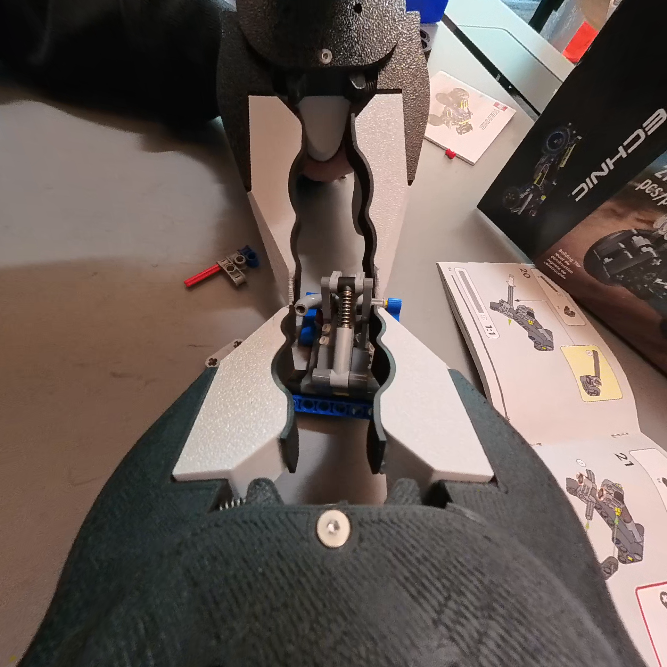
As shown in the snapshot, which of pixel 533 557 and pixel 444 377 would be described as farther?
pixel 444 377

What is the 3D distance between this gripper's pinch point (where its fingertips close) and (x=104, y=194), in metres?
0.19

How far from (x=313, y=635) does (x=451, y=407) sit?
5.7 centimetres

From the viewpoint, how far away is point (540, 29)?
1657mm

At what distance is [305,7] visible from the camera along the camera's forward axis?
0.12m

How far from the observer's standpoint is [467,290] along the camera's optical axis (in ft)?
0.68

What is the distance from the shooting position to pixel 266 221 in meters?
0.14

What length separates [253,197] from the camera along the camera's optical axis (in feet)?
0.45

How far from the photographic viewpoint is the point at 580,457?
0.16 metres

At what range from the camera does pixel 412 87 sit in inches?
5.20

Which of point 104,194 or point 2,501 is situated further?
point 104,194

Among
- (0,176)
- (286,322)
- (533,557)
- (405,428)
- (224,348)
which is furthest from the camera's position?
(0,176)

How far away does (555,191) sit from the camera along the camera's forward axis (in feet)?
0.64

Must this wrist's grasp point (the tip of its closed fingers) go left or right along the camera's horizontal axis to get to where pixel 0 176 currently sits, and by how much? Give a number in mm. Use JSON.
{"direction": "left", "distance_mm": 227}

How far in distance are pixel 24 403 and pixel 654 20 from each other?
13.97 inches

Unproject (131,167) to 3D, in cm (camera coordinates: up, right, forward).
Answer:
(12.5, -15.3, 21.2)

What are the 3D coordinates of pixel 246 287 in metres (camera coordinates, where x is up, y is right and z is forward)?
(0.030, -0.057, 0.184)

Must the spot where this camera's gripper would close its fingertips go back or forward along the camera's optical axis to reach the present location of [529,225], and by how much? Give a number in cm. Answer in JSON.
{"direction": "forward", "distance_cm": 6.5}

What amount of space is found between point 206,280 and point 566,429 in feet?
0.80

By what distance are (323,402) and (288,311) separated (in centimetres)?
5.2

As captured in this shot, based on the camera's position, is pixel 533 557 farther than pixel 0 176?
No

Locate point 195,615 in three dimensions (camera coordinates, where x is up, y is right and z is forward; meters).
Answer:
(-0.041, -0.020, 0.040)

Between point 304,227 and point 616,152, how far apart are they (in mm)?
194

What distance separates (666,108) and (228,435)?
249mm

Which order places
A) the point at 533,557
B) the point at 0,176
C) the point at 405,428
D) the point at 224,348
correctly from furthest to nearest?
the point at 0,176 → the point at 224,348 → the point at 405,428 → the point at 533,557

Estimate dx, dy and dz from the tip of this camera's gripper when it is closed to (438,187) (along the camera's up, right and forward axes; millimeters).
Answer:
(120, 96, 104)

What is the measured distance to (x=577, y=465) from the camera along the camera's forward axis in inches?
6.12
